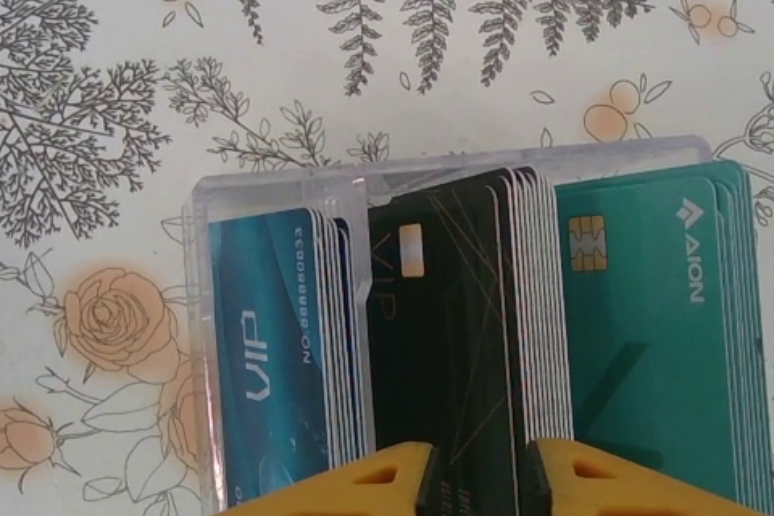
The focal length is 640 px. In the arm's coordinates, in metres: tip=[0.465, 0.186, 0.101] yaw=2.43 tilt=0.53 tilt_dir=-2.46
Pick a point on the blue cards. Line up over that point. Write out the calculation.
Blue cards: at (278, 341)
Where the gripper would land: (473, 441)
Gap right in the image ≈ -0.038 m
Gap up in the image ≈ 0.016 m
Image right, in the arm's axes = (cos(yaw), sin(yaw)) = (cos(2.43), sin(2.43)) = (-0.757, 0.653)
Image up, in the arm's axes = (-sin(yaw), cos(yaw)) = (-0.653, -0.757)
Move = gap right × image right + gap up × image up = -0.038 × (-0.757, 0.653) + 0.016 × (-0.653, -0.757) = (0.018, -0.037) m
Goal = tip + move = (0.465, 0.186) + (0.018, -0.037) = (0.483, 0.149) m
Length of the move = √(0.018² + (-0.037)²) = 0.041 m
Already lined up (within 0.02 m)? 0.041 ≥ 0.02, so no
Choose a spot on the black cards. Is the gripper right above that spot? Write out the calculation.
Black cards: at (455, 341)
Where the gripper would land: (473, 441)
Gap right in the image ≈ -0.003 m
Gap up in the image ≈ 0.017 m
Image right, in the arm's axes = (cos(yaw), sin(yaw)) = (cos(2.43), sin(2.43)) = (-0.757, 0.653)
Image up, in the arm's axes = (-sin(yaw), cos(yaw)) = (-0.653, -0.757)
Move = gap right × image right + gap up × image up = -0.003 × (-0.757, 0.653) + 0.017 × (-0.653, -0.757) = (-0.009, -0.015) m
Goal = tip + move = (0.465, 0.186) + (-0.009, -0.015) = (0.456, 0.171) m
Length of the move = √((-0.009)² + (-0.015)²) = 0.017 m
Lined up (within 0.02 m)? 0.017 < 0.02, so yes
